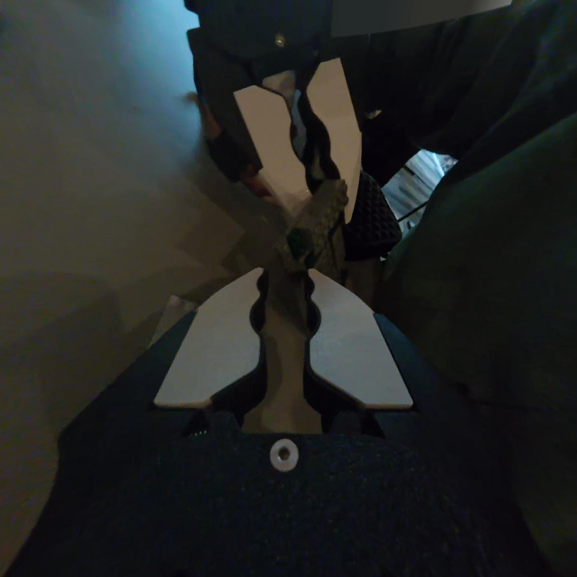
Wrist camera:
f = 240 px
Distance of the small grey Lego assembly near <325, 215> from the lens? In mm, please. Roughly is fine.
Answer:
130
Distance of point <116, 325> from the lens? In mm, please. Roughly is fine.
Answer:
126
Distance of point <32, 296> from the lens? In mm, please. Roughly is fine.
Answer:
111
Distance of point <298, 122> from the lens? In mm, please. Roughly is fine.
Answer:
332
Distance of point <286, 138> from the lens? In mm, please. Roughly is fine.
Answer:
140
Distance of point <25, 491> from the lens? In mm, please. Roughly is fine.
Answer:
90
